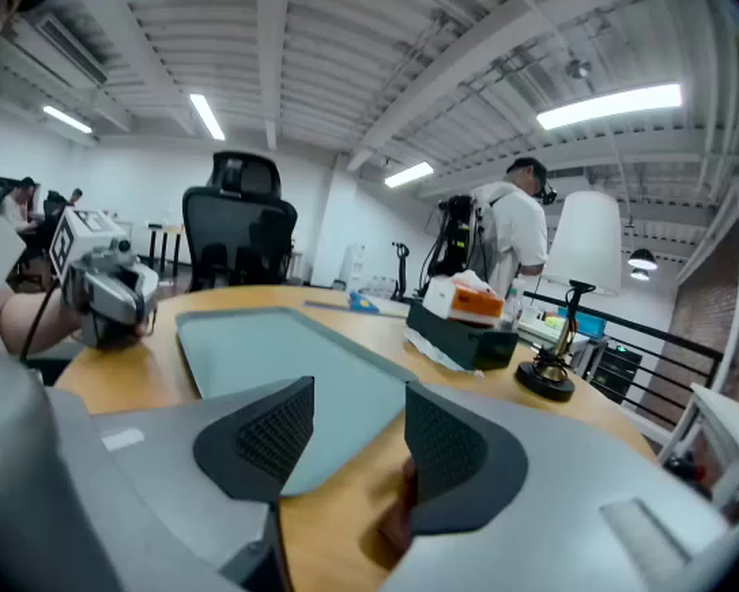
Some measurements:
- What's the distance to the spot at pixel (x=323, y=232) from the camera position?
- 12.9ft.
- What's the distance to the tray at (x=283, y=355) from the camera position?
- 0.9ft.
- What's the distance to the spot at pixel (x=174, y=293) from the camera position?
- 6.7ft.
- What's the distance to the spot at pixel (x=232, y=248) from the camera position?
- 2.6ft.
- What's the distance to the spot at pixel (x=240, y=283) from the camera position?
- 2.7ft.
